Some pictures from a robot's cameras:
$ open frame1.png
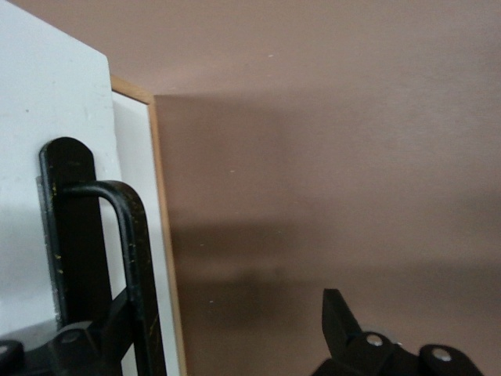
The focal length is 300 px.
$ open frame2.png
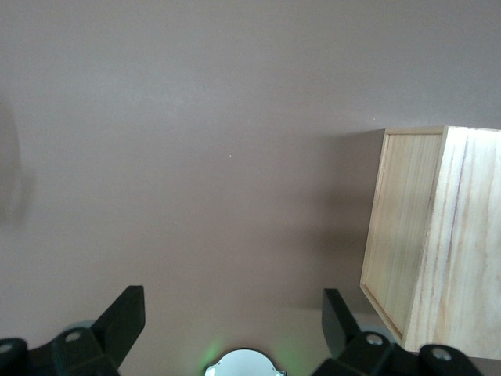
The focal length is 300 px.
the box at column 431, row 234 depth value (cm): 43.2
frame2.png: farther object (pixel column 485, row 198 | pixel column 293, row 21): pixel column 293, row 21
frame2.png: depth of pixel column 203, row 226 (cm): 65.9
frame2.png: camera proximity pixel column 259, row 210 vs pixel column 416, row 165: pixel column 416, row 165
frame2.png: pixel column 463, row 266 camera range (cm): 44.1
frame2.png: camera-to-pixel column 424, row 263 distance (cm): 44.0
